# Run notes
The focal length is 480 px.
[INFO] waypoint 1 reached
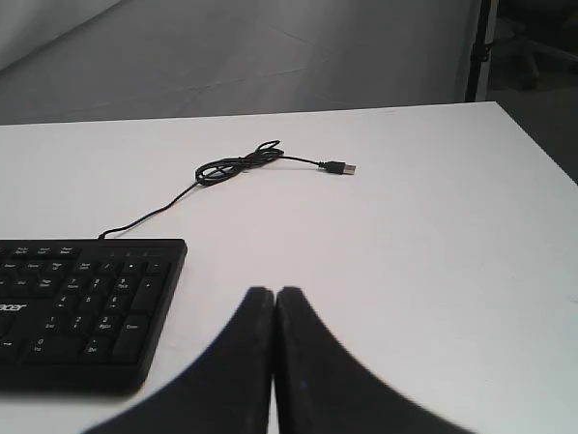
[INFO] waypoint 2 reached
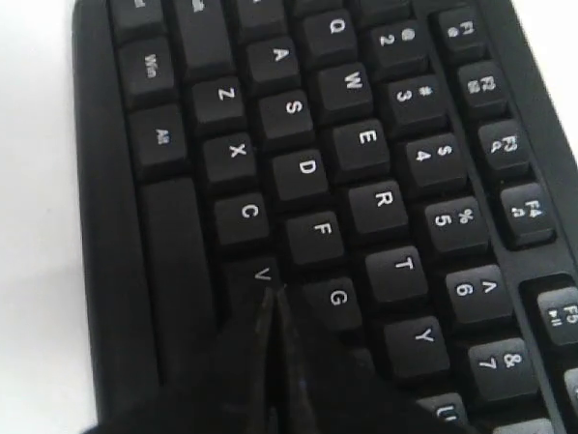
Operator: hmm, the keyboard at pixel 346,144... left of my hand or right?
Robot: right
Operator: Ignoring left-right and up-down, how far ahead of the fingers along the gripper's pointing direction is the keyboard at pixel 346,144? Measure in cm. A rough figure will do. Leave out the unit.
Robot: 3
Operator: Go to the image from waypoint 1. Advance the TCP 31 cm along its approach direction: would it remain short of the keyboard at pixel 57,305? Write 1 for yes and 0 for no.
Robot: 0
